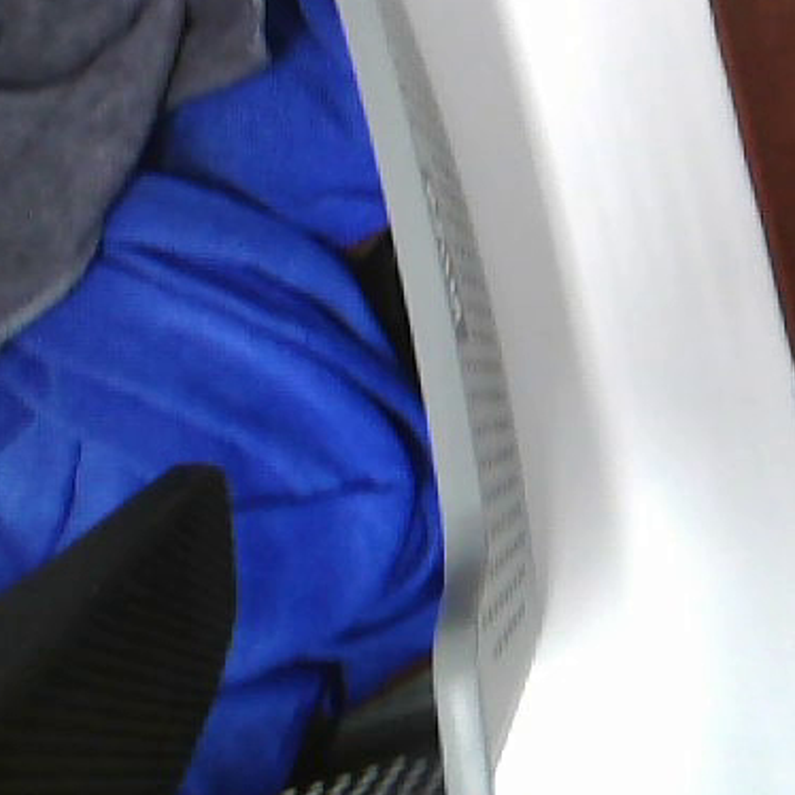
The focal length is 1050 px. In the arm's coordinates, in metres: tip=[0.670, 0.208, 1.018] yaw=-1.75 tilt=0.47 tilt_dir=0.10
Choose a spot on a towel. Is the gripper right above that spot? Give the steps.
Towel: pixel (234, 373)
Spot straight below the gripper: (613, 409)
Gap right in the image: about -0.115 m
Gap up in the image: about 0.014 m
Image right, in the arm's axes = (cos(yaw), sin(yaw)) = (cos(-1.75), sin(-1.75)) = (-0.178, -0.984)
Image up, in the arm's axes = (-sin(yaw), cos(yaw)) = (0.984, -0.178)
Move = gap right * image right + gap up * image up = -0.115 * (-0.178, -0.984) + 0.014 * (0.984, -0.178) = (0.034, 0.111) m
New position = tip + move = (0.670, 0.208) + (0.034, 0.111) = (0.704, 0.319) m
Length of the move = sqrt(0.034^2 + 0.111^2) = 0.116 m
Lined up (within 0.02 m)? 0.116 >= 0.02, so no
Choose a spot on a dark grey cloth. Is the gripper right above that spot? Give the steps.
Dark grey cloth: pixel (11, 96)
Spot straight below the gripper: (613, 409)
Gap right in the image: about -0.209 m
Gap up in the image: about 0.107 m
Image right, in the arm's axes = (cos(yaw), sin(yaw)) = (cos(-1.75), sin(-1.75)) = (-0.178, -0.984)
Image up, in the arm's axes = (-sin(yaw), cos(yaw)) = (0.984, -0.178)
Move = gap right * image right + gap up * image up = -0.209 * (-0.178, -0.984) + 0.107 * (0.984, -0.178) = (0.142, 0.187) m
New position = tip + move = (0.670, 0.208) + (0.142, 0.187) = (0.812, 0.395) m
Length of the move = sqrt(0.142^2 + 0.187^2) = 0.235 m
Lined up (within 0.02 m)? 0.235 >= 0.02, so no
